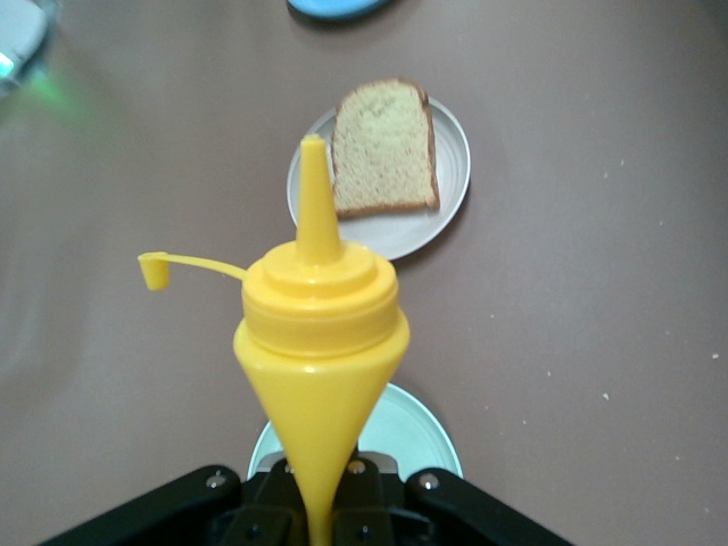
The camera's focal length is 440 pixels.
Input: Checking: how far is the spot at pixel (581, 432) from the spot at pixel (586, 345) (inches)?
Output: 2.8 in.
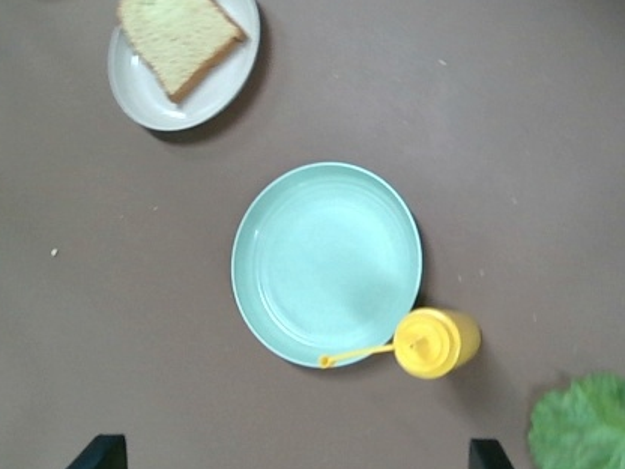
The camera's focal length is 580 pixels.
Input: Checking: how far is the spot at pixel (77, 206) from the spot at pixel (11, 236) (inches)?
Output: 4.4 in.
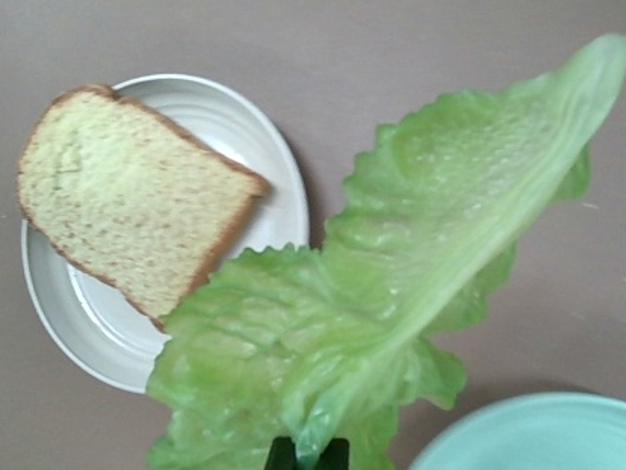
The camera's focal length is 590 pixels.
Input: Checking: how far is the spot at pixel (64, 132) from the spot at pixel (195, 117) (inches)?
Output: 3.2 in.
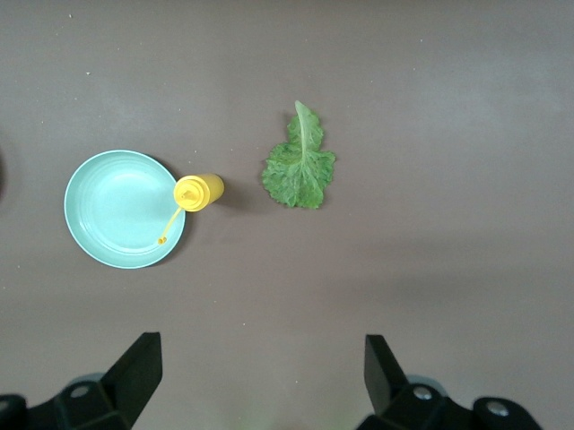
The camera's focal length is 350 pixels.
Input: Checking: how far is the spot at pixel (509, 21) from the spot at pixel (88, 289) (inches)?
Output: 33.5 in.
